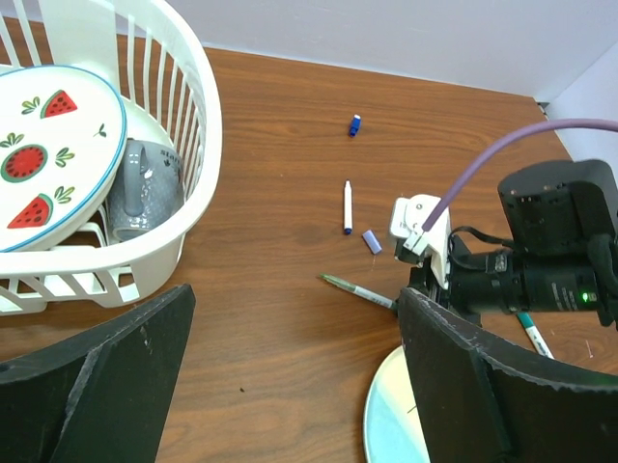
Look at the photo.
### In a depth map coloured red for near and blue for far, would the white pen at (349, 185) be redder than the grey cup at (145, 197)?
no

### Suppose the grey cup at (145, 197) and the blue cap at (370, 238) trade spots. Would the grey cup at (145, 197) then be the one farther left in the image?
no

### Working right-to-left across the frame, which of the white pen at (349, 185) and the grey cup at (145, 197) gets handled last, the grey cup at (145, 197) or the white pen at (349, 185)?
the grey cup

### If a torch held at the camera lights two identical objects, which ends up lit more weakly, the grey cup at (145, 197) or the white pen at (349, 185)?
the white pen

